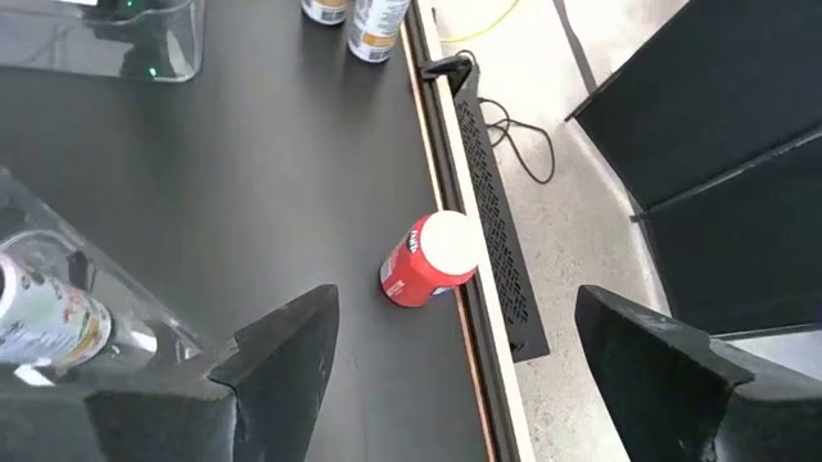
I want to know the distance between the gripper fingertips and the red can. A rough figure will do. 9 inches
